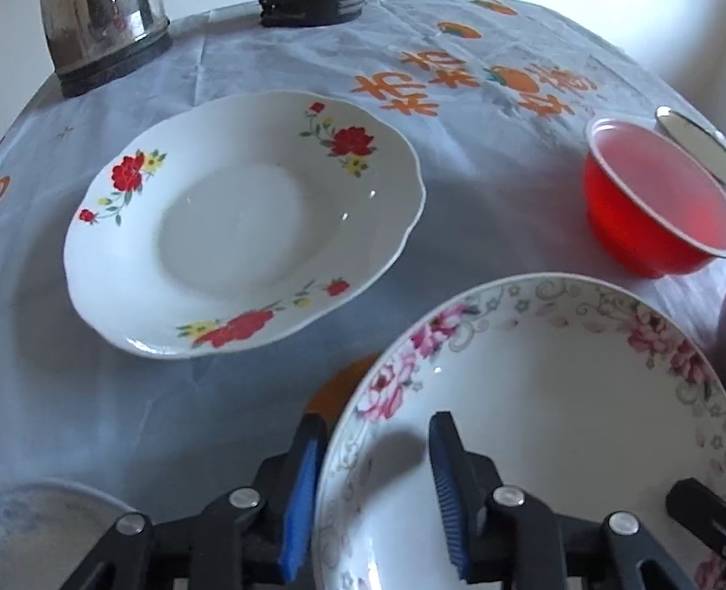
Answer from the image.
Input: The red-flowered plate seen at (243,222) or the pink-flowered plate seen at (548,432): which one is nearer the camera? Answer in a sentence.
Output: Of the red-flowered plate seen at (243,222) and the pink-flowered plate seen at (548,432), the lower depth value goes to the pink-flowered plate.
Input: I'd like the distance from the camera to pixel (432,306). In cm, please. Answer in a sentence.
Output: The range from the camera to pixel (432,306) is 16.8 cm.
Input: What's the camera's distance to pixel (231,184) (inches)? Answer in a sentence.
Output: From the lens, pixel (231,184) is about 8.3 in away.
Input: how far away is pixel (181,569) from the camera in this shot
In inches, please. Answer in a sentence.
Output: In this image, the depth of pixel (181,569) is roughly 2.4 in.
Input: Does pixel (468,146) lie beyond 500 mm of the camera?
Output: No
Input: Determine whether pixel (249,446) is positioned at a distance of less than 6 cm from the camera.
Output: No
